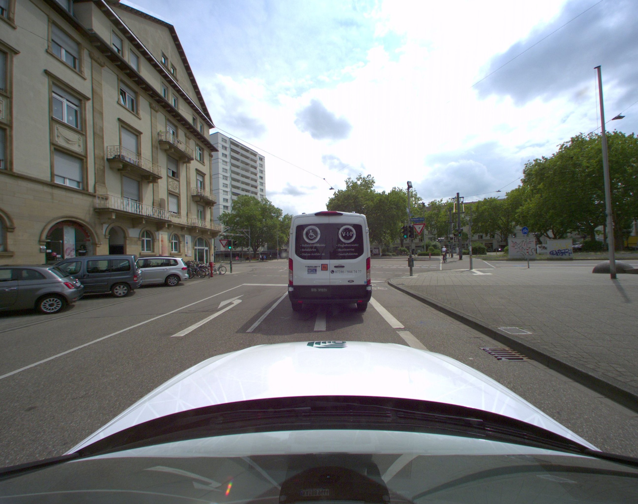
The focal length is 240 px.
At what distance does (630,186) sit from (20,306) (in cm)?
6356

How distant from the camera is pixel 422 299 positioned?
7.35 m

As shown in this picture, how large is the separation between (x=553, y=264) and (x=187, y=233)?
3306 cm

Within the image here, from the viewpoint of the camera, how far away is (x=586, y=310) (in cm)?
495

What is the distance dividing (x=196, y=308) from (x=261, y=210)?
242 ft

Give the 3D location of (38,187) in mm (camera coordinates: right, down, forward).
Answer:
(-14599, -3186, 12231)

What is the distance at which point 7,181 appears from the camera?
11005 millimetres

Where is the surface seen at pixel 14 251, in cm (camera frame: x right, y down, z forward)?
(-1447, 3, 1118)

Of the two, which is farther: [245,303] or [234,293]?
[234,293]

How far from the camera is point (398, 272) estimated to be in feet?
59.1

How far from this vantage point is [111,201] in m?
15.3

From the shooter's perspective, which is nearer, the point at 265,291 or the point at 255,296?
the point at 255,296

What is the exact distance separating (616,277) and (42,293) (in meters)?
19.4

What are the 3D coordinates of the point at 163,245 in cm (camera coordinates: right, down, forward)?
(-1436, -47, 2141)

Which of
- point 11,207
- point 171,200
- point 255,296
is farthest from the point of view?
point 171,200

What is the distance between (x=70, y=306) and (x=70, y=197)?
930cm

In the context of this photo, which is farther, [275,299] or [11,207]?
[11,207]

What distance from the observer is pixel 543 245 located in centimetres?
3212

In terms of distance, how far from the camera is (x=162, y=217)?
69.2ft

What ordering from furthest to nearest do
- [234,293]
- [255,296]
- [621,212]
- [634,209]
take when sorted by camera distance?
[621,212]
[634,209]
[234,293]
[255,296]

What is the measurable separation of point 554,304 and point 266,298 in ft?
25.9

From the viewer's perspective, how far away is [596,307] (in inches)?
203

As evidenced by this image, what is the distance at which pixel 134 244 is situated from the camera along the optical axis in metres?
18.2
